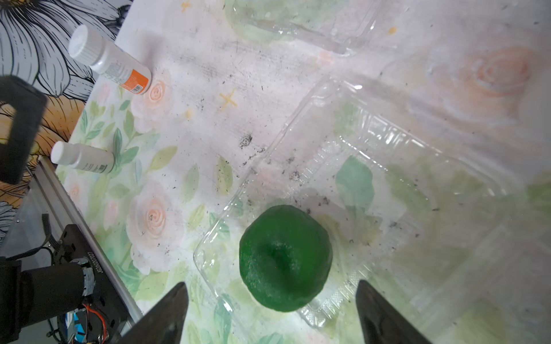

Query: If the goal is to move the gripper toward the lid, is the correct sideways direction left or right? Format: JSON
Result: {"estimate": "left"}
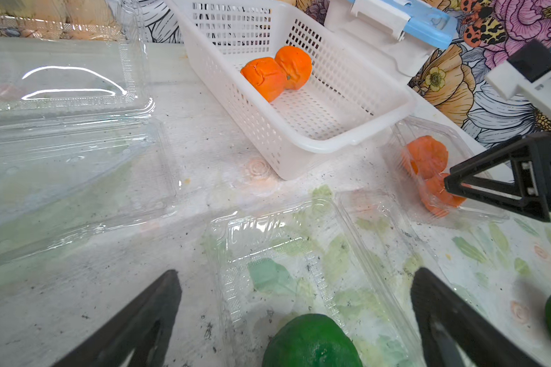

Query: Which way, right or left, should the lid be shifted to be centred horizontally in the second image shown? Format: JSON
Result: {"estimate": "left"}
